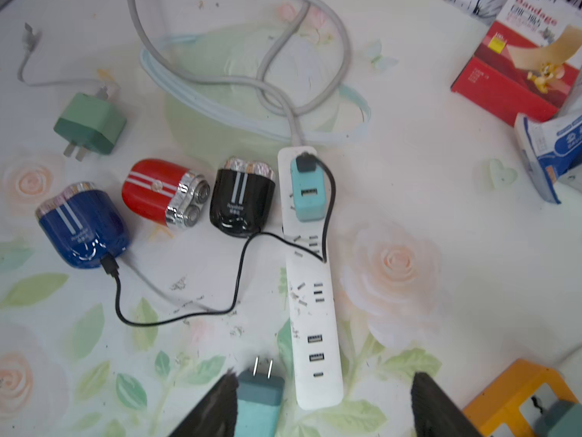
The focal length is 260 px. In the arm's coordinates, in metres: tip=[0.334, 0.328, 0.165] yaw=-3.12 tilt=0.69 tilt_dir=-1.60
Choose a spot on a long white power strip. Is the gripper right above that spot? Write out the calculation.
Long white power strip: at (313, 307)
Going straight down, the gripper lands at: (319, 335)
Offset right in the image ≈ -0.006 m
Offset up in the image ≈ 0.022 m
Image right, in the arm's axes = (cos(yaw), sin(yaw)) = (cos(-3.12), sin(-3.12)) = (-1.000, -0.022)
Image up, in the arm's axes = (-sin(yaw), cos(yaw)) = (0.022, -1.000)
Move = offset right · image right + offset up · image up = -0.006 · (-1.000, -0.022) + 0.022 · (0.022, -1.000) = (0.006, -0.022) m
Goal = tip + move = (0.334, 0.328) + (0.006, -0.022) = (0.340, 0.306) m
Length of the move = √(0.006² + (-0.022)²) = 0.023 m
Lined up (within 0.02 m)? 0.023 ≥ 0.02, so no
